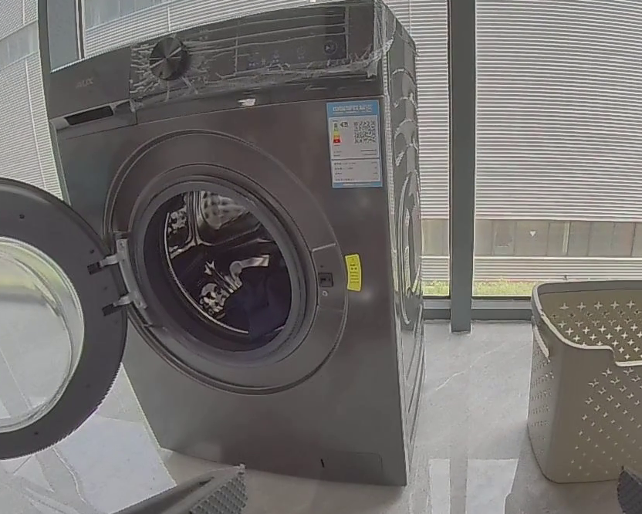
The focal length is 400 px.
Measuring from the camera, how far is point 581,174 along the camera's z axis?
1.046m

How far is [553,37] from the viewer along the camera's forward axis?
3.040 ft

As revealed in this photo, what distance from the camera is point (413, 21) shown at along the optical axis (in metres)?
1.074

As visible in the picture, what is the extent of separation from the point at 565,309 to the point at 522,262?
0.515 metres

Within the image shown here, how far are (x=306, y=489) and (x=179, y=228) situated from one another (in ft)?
1.837

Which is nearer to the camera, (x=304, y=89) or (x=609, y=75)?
(x=304, y=89)

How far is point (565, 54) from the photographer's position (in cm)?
93.3

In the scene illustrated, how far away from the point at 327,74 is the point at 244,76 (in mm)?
111

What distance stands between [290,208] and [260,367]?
29.7 centimetres

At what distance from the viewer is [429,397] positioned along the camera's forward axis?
0.964 m

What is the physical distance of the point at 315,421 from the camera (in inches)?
27.52

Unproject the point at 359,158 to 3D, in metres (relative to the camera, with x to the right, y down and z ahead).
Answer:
(0.045, -0.125, 0.502)

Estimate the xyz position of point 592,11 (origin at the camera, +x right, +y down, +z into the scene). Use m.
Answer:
(0.723, -0.718, 0.859)

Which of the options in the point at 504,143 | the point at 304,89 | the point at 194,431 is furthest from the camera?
the point at 504,143

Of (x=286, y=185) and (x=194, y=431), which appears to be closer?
(x=286, y=185)

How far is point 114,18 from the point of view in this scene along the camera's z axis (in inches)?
53.67

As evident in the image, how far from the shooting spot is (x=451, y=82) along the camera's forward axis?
3.220 ft

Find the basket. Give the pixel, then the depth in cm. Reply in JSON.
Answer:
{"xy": [629, 373], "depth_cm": 49.7}
